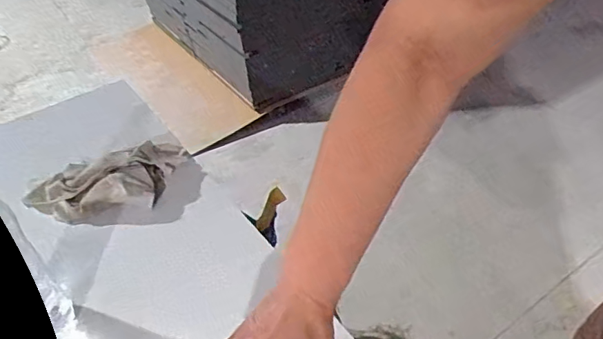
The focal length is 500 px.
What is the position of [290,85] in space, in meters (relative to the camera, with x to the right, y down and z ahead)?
(-0.047, -0.368, 2.193)

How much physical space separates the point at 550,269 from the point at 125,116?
1358mm

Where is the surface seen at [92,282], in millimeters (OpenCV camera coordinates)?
(-239, 129, 572)

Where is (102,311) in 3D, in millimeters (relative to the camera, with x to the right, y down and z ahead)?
(-217, 154, 544)

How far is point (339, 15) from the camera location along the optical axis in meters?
2.183

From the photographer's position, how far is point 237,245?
60.5cm

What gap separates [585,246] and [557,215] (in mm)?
145

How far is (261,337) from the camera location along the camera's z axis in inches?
15.27

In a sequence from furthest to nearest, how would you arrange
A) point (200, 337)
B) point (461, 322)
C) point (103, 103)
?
point (461, 322) → point (103, 103) → point (200, 337)

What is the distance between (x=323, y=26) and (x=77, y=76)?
127.7 cm

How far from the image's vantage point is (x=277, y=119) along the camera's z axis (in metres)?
2.150

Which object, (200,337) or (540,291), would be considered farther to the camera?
(540,291)

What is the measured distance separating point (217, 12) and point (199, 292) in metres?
1.728

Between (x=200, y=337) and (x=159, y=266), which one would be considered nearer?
(x=200, y=337)

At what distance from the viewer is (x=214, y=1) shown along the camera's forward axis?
2.021 m

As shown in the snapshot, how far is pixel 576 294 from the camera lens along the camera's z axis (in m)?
1.494

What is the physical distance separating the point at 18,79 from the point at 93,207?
225.1 centimetres

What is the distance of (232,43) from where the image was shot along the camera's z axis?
2.167 meters

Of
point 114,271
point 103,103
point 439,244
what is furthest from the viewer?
point 439,244

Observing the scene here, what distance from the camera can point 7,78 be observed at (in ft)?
8.107

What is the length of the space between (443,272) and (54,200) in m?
1.231

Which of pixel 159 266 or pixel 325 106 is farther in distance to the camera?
pixel 325 106

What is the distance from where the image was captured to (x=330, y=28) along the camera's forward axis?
217.2cm
